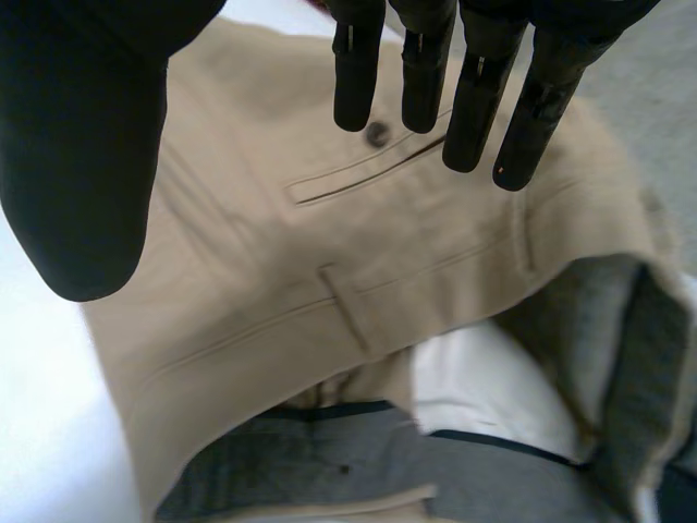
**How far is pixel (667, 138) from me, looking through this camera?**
22.5 in

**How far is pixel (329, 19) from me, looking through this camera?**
26.0 in

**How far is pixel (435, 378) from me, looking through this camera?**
10.9 in

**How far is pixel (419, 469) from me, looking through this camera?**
9.2 in

